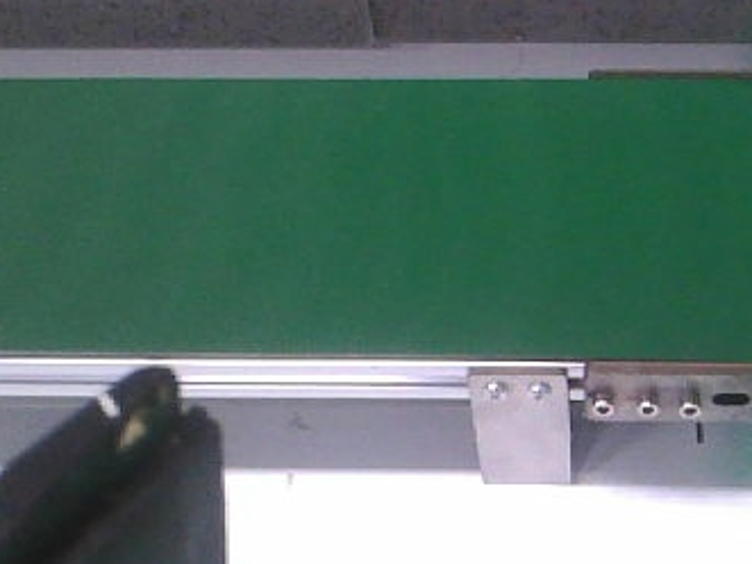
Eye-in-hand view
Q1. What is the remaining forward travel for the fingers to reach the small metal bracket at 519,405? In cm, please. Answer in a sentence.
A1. Counting only the direction the gripper points, the small metal bracket at 519,405 is ahead of the jaw tips by 22.7 cm.

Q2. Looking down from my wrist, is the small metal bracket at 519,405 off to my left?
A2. Yes.

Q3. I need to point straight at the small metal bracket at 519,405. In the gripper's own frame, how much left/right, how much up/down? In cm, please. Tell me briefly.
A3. Shift 1.3 cm left and 15.1 cm down.

